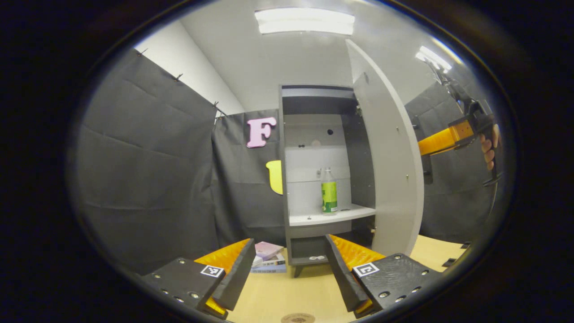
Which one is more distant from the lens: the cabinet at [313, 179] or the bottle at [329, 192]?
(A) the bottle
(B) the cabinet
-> B
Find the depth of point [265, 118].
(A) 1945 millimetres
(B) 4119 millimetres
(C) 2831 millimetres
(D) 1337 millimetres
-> D
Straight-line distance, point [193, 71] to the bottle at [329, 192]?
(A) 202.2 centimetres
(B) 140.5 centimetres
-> A
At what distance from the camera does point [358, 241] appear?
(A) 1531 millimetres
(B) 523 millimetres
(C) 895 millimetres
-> B
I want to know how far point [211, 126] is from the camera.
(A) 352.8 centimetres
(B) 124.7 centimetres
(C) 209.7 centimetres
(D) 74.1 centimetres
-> B
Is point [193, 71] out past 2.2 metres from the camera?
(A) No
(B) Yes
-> A
